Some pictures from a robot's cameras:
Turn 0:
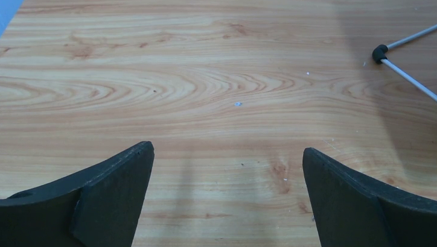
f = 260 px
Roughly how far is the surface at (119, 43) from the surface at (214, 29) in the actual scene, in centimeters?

That's roughly 11.2 centimetres.

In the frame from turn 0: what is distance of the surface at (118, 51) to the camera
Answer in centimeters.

Maybe 29.7 centimetres.

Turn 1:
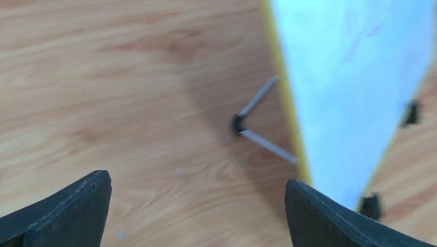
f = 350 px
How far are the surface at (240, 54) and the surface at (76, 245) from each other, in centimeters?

approx 36.9 centimetres

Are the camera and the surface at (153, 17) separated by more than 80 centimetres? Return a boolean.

False

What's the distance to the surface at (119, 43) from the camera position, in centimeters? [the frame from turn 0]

Close to 30.3 centimetres.

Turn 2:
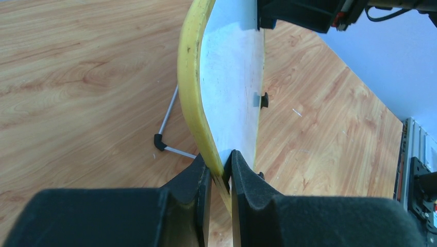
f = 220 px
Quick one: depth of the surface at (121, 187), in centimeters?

I'd estimate 26.0 centimetres.

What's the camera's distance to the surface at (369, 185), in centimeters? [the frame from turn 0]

Maybe 9.0 centimetres.

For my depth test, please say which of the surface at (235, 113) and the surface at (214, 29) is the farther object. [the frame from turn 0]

The farther one is the surface at (214, 29).

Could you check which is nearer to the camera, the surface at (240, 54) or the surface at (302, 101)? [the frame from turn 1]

The surface at (302, 101) is closer.

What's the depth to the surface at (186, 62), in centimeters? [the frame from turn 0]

Close to 28.3 centimetres.

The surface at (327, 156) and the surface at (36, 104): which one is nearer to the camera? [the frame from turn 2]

That's the surface at (36, 104).

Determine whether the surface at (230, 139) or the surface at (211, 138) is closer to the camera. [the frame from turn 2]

The surface at (211, 138) is nearer the lens.

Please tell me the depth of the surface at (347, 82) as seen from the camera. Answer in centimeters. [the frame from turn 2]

65.8 centimetres from the camera.

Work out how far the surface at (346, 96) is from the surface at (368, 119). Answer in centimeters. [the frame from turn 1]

Around 6.4 centimetres.

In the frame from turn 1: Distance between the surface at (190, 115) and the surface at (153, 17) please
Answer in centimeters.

Looks like 15.8 centimetres.

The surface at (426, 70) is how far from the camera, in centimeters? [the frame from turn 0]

25.9 centimetres, roughly.

